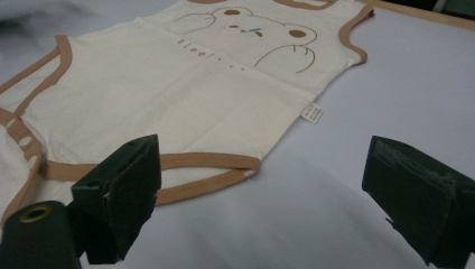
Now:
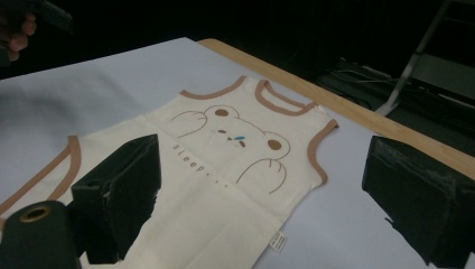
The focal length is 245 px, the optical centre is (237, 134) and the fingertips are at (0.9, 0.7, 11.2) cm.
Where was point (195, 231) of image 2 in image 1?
[208, 107]
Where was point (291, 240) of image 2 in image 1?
[329, 113]
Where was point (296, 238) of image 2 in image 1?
[334, 109]
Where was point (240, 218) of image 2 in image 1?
[262, 94]
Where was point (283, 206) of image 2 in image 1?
[314, 82]
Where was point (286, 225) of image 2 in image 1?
[320, 98]
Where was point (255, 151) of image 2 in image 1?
[275, 40]
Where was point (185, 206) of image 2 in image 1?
[194, 87]
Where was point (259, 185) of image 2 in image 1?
[283, 66]
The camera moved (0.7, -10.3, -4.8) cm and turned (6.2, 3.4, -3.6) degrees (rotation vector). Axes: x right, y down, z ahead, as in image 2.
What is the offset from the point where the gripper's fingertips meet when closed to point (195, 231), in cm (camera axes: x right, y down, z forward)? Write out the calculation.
In image 1: (208, 107)
Lens distortion: small
With the camera's turn undone = (208, 107) rotated by (-6.2, -3.4, 3.6) degrees = (194, 131)
Parallax in y = 131 − 231 = -100 px
Pixels from centre = 131 − 134 = -3 px
Depth = (focal length × move down − pixels from centre × move ahead) / parallax = (245 × (-10.3) − (-3) × (-4.8)) / (-100) = (-2523.5 − 14.4) / (-100) = -2537.9 / (-100) = 25.4 cm
Right of the camera = (x − centre x) × depth / focal length = (195 − 237) × 25.4 / 245 = -4.4 cm
Down from the camera = (y − centre y) × depth / focal length = (231 − 134) × 25.4 / 245 = 10.1 cm
From the fingertips = (right, down, depth) − fingertips = (-4.4, 10.1, 25.4) − (0.9, 0.7, 11.2) = (-5.3, 9.4, 14.2) cm
Between the fingers? no
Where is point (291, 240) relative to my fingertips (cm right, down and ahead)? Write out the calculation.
In image 1: (329, 113)
Lens distortion: small
With the camera's turn undone = (329, 113) rotated by (-6.2, -3.4, 3.6) degrees = (313, 145)
Parallax in y = 145 − 240 = -95 px
Pixels from centre = 145 − 134 = 11 px
Depth = (focal length × move down − pixels from centre × move ahead) / parallax = (245 × (-10.3) − 11 × (-4.8)) / (-95) = (-2523.5 − (-52.8)) / (-95) = -2470.7 / (-95) = 26.0 cm
Right of the camera ≈ 5.9 cm
Down from the camera ≈ 11.4 cm
From the fingertips = (right, down, depth) − fingertips = (5.9, 11.4, 26.0) − (0.9, 0.7, 11.2) = (5.0, 10.7, 14.8) cm
Between the fingers? no
